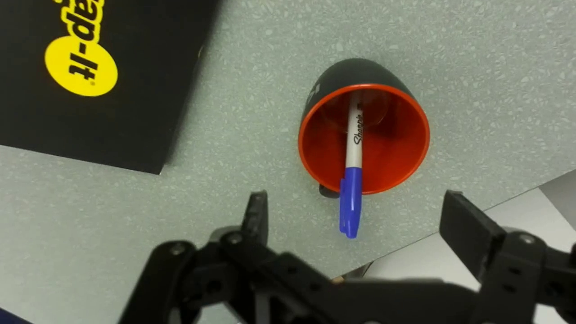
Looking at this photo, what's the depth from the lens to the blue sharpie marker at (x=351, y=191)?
24 cm
